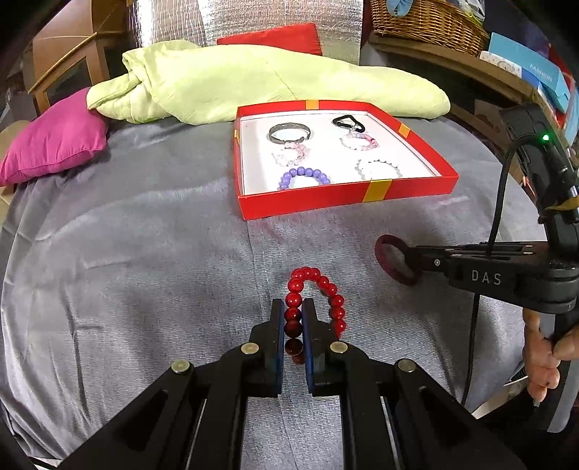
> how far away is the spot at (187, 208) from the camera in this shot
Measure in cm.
22.5 centimeters
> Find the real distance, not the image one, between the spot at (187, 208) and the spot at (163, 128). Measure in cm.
31.4 centimeters
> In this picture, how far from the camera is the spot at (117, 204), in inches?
9.4 inches
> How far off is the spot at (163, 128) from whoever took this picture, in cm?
37.8 centimeters
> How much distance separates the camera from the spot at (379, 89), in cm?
35.2 centimeters
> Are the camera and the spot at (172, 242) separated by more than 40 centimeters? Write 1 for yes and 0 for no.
0
